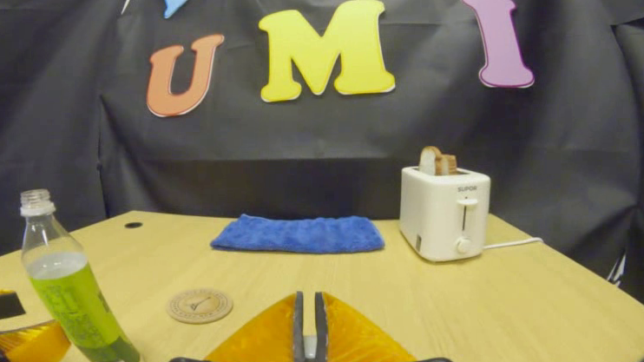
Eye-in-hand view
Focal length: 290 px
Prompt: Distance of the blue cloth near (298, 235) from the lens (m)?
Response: ~0.559 m

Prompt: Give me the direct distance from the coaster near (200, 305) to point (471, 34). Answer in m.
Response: ~0.823 m

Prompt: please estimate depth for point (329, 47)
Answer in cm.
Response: ~65.4 cm

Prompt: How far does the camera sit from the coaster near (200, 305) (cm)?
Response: ~30.2 cm

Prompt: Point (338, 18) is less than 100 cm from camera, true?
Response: Yes

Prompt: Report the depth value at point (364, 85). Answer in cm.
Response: ~64.3 cm

